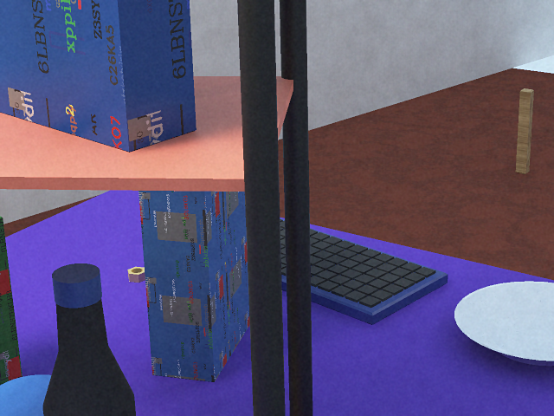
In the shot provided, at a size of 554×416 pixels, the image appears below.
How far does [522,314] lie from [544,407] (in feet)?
0.565

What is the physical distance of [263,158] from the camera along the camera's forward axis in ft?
1.964

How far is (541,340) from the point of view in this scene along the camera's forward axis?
1.098 m

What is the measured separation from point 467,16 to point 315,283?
164.51 inches

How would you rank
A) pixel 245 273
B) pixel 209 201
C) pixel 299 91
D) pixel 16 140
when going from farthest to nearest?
pixel 245 273 > pixel 209 201 > pixel 299 91 > pixel 16 140

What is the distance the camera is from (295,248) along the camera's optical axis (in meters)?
0.852

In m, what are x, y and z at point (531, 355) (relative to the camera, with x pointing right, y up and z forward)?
(0.242, -0.140, 1.070)

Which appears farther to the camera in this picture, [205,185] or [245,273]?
[245,273]

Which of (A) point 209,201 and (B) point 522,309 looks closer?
(A) point 209,201

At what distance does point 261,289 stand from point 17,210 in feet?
10.815

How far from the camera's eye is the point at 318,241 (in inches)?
51.53

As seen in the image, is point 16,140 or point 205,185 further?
point 16,140

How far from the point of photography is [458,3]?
511.0cm

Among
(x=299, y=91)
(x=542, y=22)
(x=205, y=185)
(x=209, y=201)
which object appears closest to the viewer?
(x=205, y=185)

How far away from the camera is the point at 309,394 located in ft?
2.959

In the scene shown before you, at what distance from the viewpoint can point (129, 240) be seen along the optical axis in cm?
136.7

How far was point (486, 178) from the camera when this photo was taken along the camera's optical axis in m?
4.071

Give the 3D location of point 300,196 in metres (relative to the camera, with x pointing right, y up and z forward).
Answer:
(0.018, 0.009, 0.837)

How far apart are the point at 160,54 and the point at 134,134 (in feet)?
0.163

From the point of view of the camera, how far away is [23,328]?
3.797 ft

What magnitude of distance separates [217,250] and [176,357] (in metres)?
0.110

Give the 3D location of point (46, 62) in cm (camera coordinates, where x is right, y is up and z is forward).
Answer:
(-14.2, 8.9, 69.2)

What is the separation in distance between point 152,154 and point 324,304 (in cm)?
55.7
